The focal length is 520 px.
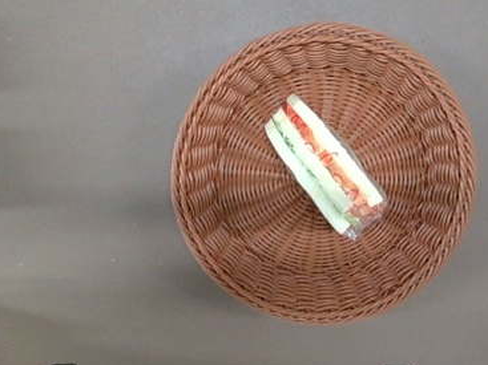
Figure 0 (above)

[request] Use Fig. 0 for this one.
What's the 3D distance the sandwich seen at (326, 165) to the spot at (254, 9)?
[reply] 0.185 m
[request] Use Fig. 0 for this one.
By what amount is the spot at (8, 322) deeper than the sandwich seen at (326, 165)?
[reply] 0.147 m
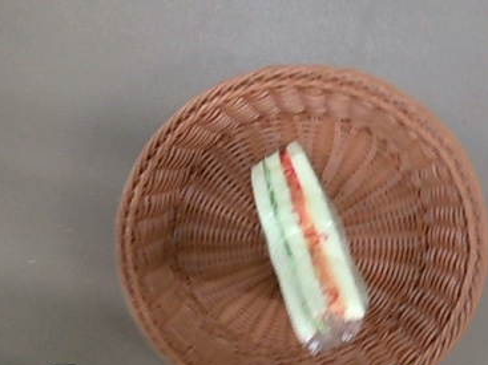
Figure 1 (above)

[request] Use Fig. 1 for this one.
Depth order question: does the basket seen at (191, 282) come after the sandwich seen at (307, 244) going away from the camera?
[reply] yes
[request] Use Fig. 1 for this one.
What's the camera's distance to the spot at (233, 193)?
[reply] 0.436 m
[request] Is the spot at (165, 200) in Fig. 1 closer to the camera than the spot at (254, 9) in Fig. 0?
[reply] yes
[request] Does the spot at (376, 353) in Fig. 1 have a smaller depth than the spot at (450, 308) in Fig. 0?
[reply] yes
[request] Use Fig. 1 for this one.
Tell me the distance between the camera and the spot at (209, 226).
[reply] 0.446 m
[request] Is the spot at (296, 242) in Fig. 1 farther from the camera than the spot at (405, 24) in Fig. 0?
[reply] no
